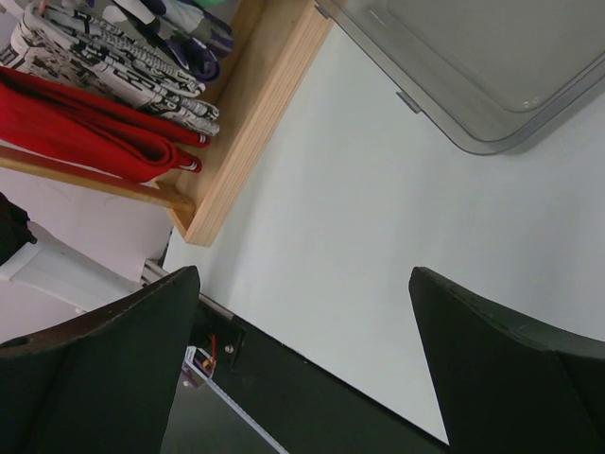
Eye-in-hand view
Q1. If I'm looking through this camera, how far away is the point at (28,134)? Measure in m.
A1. 0.508

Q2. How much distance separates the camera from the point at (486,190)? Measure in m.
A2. 0.391

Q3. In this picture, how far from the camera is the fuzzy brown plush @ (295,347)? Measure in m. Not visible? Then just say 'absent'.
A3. absent

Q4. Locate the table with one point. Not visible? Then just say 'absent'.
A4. (302,285)

